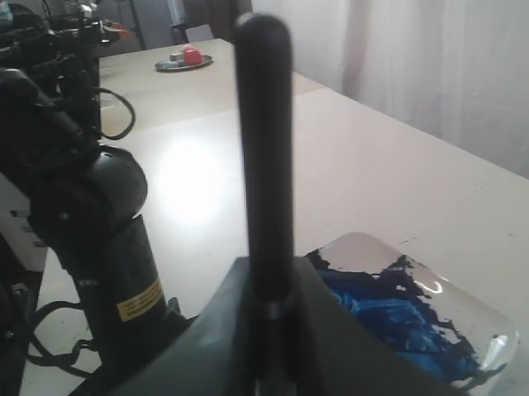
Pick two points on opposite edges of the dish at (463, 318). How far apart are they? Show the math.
Actual size ≈ 24.8 cm
Opposite edges: (316, 250), (503, 367)
Size in the image = √((503 - 316)² + (367 - 250)²) = 221 px
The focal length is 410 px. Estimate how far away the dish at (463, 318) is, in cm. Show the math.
Depth = focal length × actual size / size in the image = 410 × 24.8 / 221 = 46.0 cm
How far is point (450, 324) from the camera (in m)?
0.428
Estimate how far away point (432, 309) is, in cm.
44.9
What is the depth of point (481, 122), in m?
0.851
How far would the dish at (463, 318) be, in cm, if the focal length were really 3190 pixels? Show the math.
Depth = focal length × actual size / size in the image = 3190 × 24.8 / 221 = 358.0 cm
